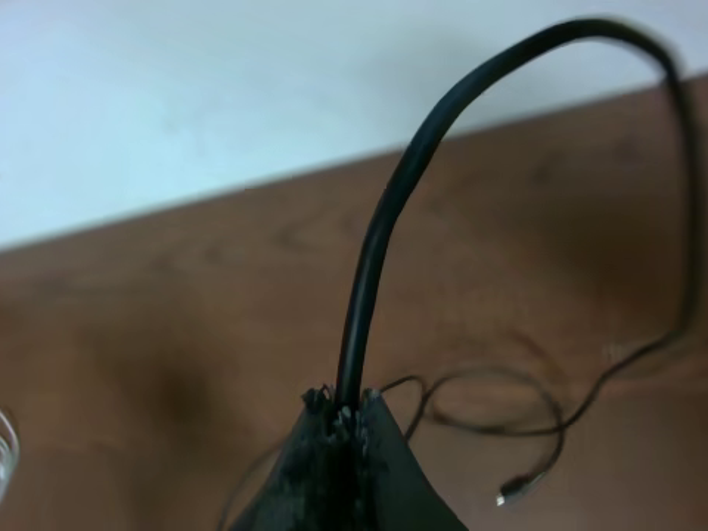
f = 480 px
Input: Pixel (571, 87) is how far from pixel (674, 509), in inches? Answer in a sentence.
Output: Pixel (674, 509) and pixel (571, 87) sit about 17 inches from each other.
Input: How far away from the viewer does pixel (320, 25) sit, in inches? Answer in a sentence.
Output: Along the camera's viewing axis, pixel (320, 25) is 19 inches out.
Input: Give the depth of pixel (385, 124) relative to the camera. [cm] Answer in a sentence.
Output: Pixel (385, 124) appears at a camera distance of 61 centimeters.
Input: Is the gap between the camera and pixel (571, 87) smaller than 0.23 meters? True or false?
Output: False.
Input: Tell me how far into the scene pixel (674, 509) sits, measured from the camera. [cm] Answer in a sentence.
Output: The depth of pixel (674, 509) is 41 centimeters.
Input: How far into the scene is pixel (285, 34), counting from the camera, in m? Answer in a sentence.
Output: The distance from the camera to pixel (285, 34) is 0.49 meters.
